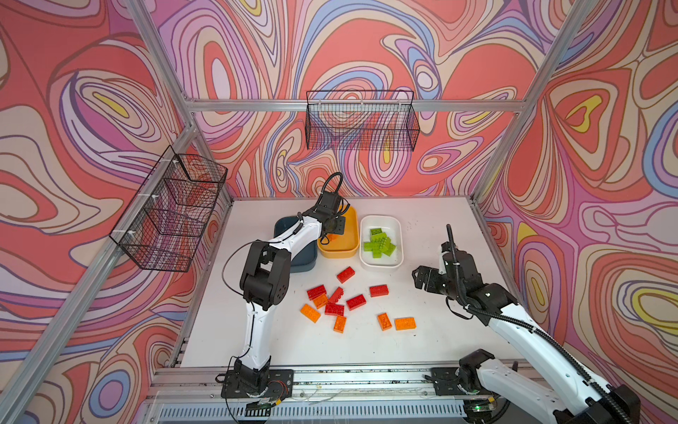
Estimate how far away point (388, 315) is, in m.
0.868
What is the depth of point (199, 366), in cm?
77.9
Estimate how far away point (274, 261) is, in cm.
55.7
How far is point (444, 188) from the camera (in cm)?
126.9
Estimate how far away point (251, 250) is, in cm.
57.3
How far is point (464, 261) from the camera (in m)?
0.594
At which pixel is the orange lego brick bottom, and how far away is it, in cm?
(340, 323), 85.9 cm
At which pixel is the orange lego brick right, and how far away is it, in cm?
(400, 324), 84.7 cm
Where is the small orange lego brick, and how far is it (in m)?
(319, 301), 0.899 m
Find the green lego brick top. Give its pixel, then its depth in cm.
(381, 237), 106.3 cm
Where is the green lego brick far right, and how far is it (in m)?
(390, 248), 1.018 m
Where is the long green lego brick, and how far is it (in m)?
(368, 246), 1.047 m
